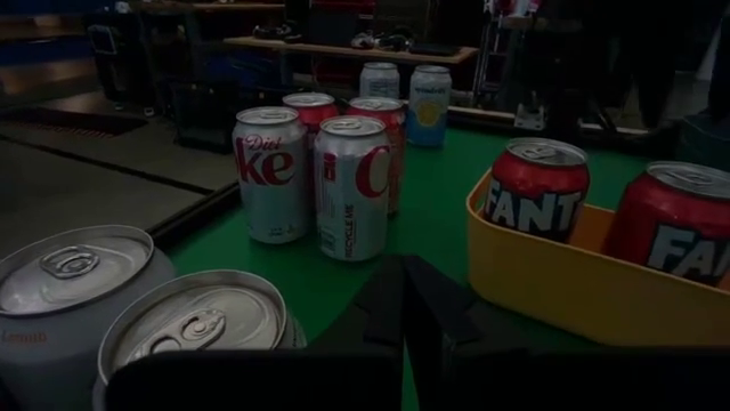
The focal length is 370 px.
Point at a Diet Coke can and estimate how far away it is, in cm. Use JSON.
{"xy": [350, 143], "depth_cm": 29.0}
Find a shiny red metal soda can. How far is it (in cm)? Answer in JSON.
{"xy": [379, 107], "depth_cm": 36.3}
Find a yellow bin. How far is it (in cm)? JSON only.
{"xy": [611, 300], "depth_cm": 23.5}
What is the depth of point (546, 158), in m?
0.253
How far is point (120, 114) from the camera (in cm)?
375.4
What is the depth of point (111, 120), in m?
3.567
